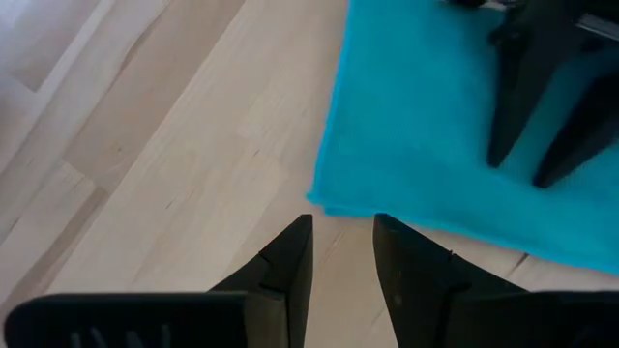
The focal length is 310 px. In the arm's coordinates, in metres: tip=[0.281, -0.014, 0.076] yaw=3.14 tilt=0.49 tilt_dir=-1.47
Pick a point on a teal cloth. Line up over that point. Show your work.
Teal cloth: at (402, 168)
Spot straight below the gripper: (337, 227)
Gap right in the image: about 0.041 m
Gap up in the image: about 0.036 m
Image right, in the arm's axes = (cos(yaw), sin(yaw)) = (cos(3.14), sin(3.14)) = (-1.000, 0.002)
Image up, in the arm's axes = (-sin(yaw), cos(yaw)) = (-0.002, -1.000)
Move = gap right * image right + gap up * image up = 0.041 * (-1.000, 0.002) + 0.036 * (-0.002, -1.000) = (-0.041, -0.036) m
Goal = tip + move = (0.281, -0.014) + (-0.041, -0.036) = (0.240, -0.050) m
Length of the move = sqrt((-0.041)^2 + (-0.036)^2) = 0.055 m
Lined up to begin with (within 0.02 m)? 0.055 >= 0.02, so no
